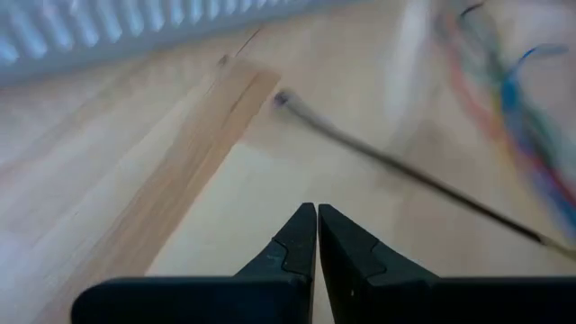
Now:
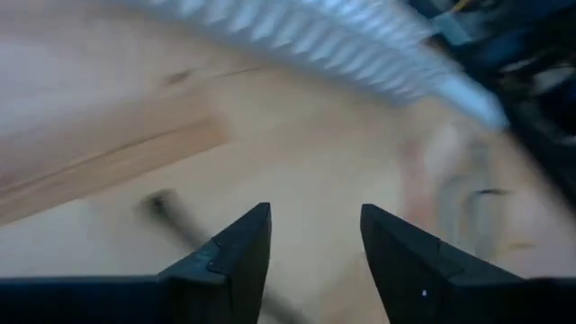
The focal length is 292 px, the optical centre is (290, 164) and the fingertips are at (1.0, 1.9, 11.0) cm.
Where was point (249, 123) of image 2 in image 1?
[284, 60]
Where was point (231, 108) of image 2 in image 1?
[267, 58]
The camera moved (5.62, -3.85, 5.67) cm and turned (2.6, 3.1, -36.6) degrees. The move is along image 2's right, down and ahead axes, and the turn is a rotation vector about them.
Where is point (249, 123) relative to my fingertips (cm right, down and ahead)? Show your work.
Same point in image 1: (284, 60)
Lens distortion: small
With the camera's turn undone = (284, 60) rotated by (-2.6, -3.1, 36.6) degrees = (328, 86)
Parallax in x = 328 − 249 = 79 px
Pixels from centre = 328 − 290 = 38 px
Depth = (focal length × move right − pixels from centre × move ahead) / parallax = (292 × 5.62 − 38 × 5.67) / 79 = (1641.04 − 215.46) / 79 = 1425.58 / 79 = 18.0 cm
Right of the camera = (x − centre x) × depth / focal length = (249 − 290) × 18.0 / 292 = -2.5 cm
Down from the camera = (y − centre y) × depth / focal length = (123 − 164) × 18.0 / 292 = -2.5 cm
From the fingertips = (right, down, depth) − fingertips = (-2.5, -2.5, 18.0) − (1.0, 1.9, 11.0) = (-3.5, -4.4, 7.0) cm
Between the fingers? no
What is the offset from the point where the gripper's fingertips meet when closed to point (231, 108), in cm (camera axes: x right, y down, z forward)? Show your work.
Same point in image 1: (267, 58)
Lens distortion: small
With the camera's turn undone = (267, 58) rotated by (-2.6, -3.1, 36.6) degrees = (315, 74)
Parallax in x = 315 − 231 = 84 px
Pixels from centre = 315 − 290 = 25 px
Depth = (focal length × move right − pixels from centre × move ahead) / parallax = (292 × 5.62 − 25 × 5.67) / 84 = (1641.04 − 141.75) / 84 = 1499.29 / 84 = 17.8 cm
Right of the camera = (x − centre x) × depth / focal length = (231 − 290) × 17.8 / 292 = -3.6 cm
Down from the camera = (y − centre y) × depth / focal length = (108 − 164) × 17.8 / 292 = -3.4 cm
From the fingertips = (right, down, depth) − fingertips = (-3.6, -3.4, 17.8) − (1.0, 1.9, 11.0) = (-4.6, -5.3, 6.8) cm
Between the fingers? no
